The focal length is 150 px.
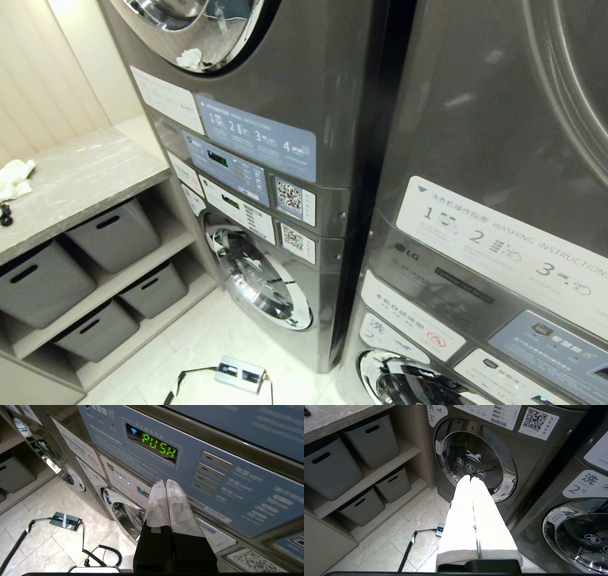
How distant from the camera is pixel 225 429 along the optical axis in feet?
0.338

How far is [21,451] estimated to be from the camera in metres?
1.520

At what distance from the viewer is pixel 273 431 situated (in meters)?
0.087

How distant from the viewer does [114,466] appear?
29.0cm

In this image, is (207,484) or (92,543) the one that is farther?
(92,543)

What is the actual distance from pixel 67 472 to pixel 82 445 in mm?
650

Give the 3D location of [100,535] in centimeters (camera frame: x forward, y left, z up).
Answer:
(118.9, 38.8, -35.0)

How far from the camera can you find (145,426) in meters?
0.151

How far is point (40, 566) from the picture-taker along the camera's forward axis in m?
1.080

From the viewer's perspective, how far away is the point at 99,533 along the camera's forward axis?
1.194 meters

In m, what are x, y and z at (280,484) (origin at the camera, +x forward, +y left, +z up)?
(0.108, -0.091, 0.004)

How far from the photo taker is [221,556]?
0.937 feet

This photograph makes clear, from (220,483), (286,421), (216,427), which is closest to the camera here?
(286,421)

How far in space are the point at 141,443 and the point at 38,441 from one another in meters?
0.853

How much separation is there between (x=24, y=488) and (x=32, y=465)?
0.253 metres

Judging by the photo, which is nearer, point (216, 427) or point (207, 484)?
point (216, 427)

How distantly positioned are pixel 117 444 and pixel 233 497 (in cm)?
15.9

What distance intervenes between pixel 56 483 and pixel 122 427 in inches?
60.55

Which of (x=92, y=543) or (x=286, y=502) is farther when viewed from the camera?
(x=92, y=543)

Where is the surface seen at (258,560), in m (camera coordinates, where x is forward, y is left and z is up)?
(0.215, -0.151, -0.100)

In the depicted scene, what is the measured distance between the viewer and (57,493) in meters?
1.396

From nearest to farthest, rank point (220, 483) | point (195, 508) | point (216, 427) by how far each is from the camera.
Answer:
point (216, 427) → point (220, 483) → point (195, 508)

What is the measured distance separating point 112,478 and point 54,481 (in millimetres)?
1397
